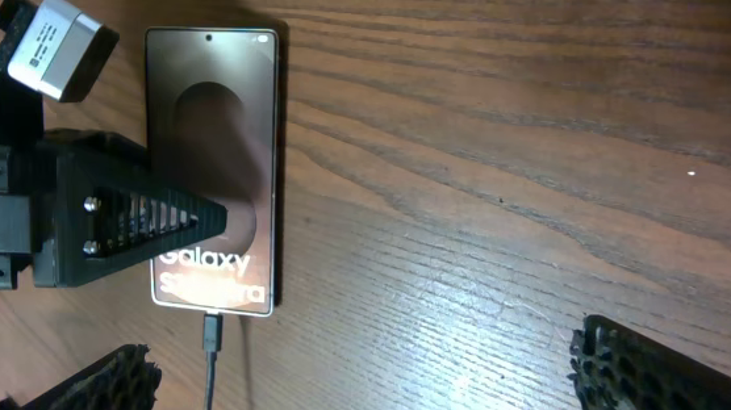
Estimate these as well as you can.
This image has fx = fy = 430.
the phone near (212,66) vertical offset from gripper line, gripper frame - 4.6 centimeters up
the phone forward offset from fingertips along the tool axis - 17.5 centimeters
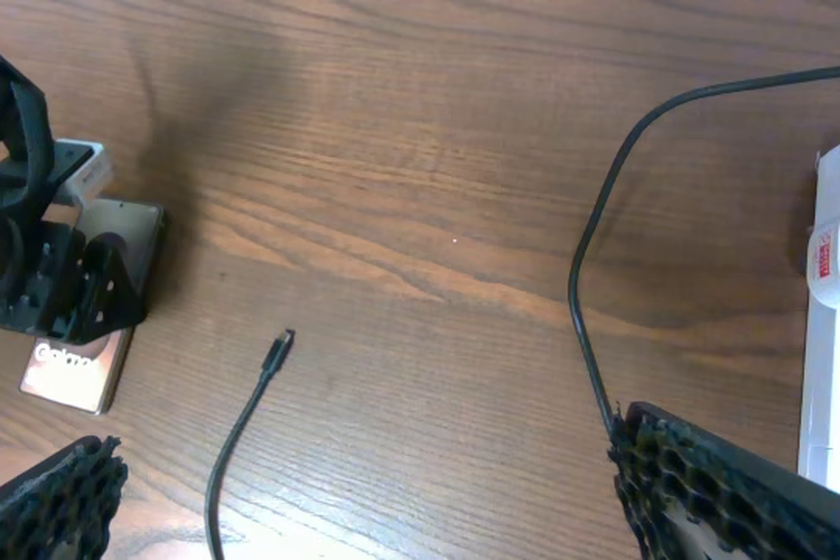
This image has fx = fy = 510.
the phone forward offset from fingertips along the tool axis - 23.0 centimeters
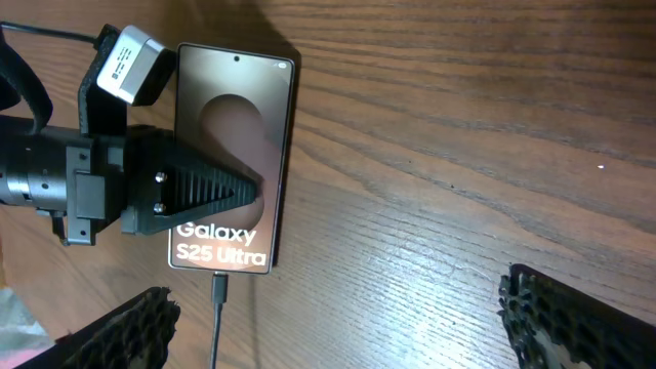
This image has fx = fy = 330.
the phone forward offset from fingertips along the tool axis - 16.5 centimeters
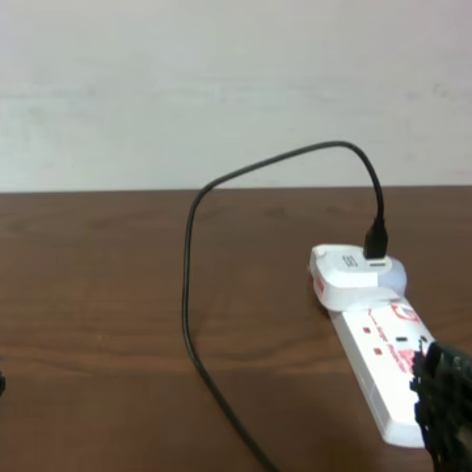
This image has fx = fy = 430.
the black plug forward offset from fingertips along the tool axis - 24.1 centimeters
